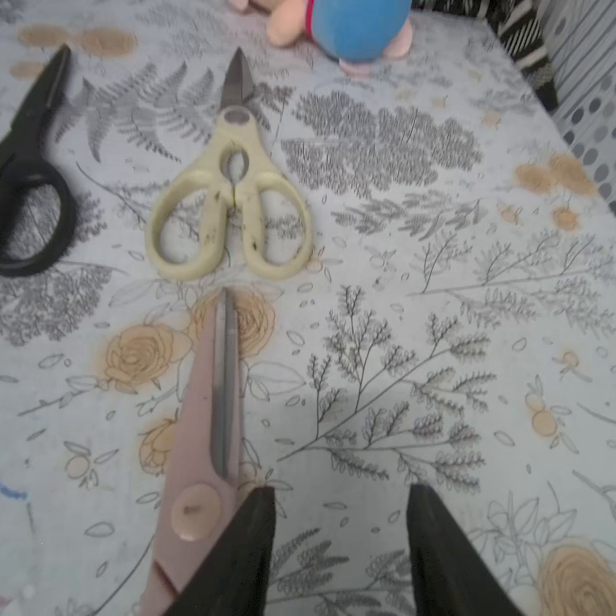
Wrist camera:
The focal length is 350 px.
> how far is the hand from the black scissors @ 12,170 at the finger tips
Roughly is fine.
22 centimetres away.
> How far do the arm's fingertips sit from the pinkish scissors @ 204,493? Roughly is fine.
approx 6 centimetres
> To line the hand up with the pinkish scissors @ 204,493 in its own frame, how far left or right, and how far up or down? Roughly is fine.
Move the gripper 5 centimetres left and 2 centimetres down.
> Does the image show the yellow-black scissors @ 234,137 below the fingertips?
No.
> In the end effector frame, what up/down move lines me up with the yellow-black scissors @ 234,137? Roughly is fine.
Around 8 centimetres up, I think.
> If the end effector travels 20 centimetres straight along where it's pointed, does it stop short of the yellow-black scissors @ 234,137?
No.
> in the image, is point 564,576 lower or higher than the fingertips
Point 564,576 is lower in the image.
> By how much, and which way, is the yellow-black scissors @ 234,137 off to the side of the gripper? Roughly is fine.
7 centimetres left, approximately.
